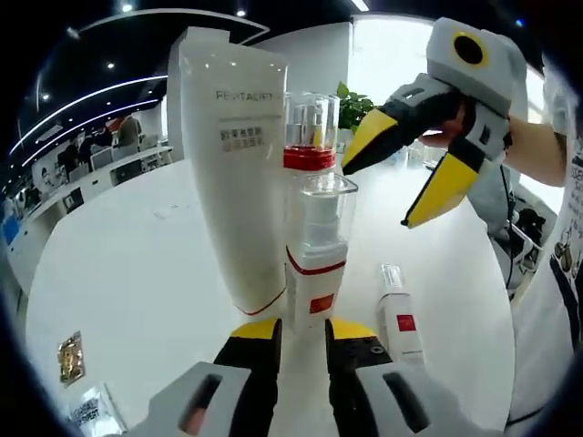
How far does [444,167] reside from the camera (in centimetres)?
7.4

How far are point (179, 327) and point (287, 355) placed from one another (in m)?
0.098

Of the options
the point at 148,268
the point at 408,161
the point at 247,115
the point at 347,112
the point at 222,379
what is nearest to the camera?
the point at 222,379

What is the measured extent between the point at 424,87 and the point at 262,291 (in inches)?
7.74

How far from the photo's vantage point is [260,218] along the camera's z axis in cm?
9.5

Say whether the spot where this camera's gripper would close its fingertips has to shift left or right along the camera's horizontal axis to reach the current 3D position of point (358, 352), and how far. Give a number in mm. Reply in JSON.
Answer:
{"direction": "right", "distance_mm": 29}

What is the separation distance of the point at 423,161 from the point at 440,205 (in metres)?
1.169

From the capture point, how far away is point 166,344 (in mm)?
112

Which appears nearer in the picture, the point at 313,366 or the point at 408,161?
the point at 313,366

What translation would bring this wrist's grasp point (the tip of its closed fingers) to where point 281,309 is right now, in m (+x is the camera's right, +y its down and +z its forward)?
(-0.012, 0.014, 0.022)

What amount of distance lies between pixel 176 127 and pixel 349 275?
8.268ft

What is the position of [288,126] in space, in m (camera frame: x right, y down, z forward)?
(-0.007, -0.061, 0.102)

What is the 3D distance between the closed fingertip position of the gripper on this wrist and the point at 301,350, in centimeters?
4.3

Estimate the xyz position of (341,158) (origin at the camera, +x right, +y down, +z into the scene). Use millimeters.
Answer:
(168, -289, 738)

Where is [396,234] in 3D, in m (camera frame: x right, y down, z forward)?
(0.150, 0.008, 0.272)

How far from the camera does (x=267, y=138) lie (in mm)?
83

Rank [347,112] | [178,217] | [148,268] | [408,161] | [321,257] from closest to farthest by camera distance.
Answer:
[321,257]
[148,268]
[178,217]
[347,112]
[408,161]

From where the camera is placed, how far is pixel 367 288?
18.4cm

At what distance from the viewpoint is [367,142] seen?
0.323ft

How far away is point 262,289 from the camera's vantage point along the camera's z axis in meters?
0.116

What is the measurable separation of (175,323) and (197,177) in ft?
0.468

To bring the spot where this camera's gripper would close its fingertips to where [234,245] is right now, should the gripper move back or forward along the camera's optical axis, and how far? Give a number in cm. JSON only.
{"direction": "back", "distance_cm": 3.2}

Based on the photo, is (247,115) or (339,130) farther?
(339,130)

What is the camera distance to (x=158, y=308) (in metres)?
0.142

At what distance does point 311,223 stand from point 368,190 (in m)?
0.389

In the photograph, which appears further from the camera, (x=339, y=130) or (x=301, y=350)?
(x=339, y=130)

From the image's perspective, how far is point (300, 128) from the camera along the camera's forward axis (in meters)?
0.104
